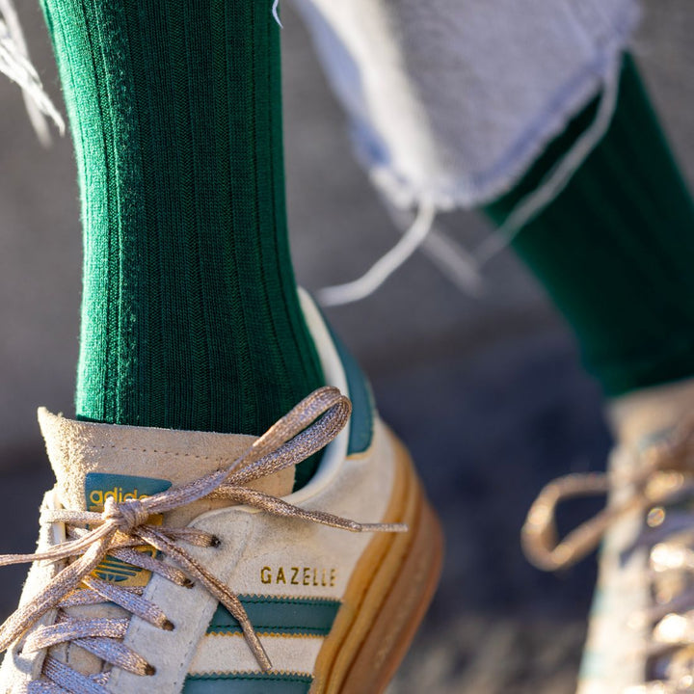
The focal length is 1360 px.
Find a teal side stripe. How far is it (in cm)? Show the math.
Pixel: (280, 616)
Opposite edges: (212, 618), (336, 613)
Span in pixels = sqrt((336 - 212)^2 + (618 - 613)^2) = 124 px
Real span ≈ 4.0 cm
Distance = focal length * real span / span in pixels = 1360 * 4.0 / 124 = 43.9 cm
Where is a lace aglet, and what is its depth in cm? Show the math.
Pixel: (384, 527)
Opposite edges: (360, 527), (409, 527)
Span in pixels = 409 - 360 = 49 px
Real span ≈ 1.6 cm
Distance = focal length * real span / span in pixels = 1360 * 1.6 / 49 = 44.4 cm
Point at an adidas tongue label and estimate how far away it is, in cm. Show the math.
Pixel: (120, 495)
Opposite edges: (120, 475), (124, 585)
Span in pixels = sqrt((124 - 120)^2 + (585 - 475)^2) = 110 px
Real span ≈ 3.4 cm
Distance = focal length * real span / span in pixels = 1360 * 3.4 / 110 = 42.0 cm
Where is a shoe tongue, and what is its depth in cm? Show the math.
Pixel: (139, 462)
Opposite edges: (48, 456), (293, 469)
Span in pixels = sqrt((293 - 48)^2 + (469 - 456)^2) = 245 px
Real span ≈ 7.6 cm
Distance = focal length * real span / span in pixels = 1360 * 7.6 / 245 = 42.2 cm
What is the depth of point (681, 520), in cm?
55.0
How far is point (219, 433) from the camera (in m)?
0.431
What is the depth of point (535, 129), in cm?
54.0
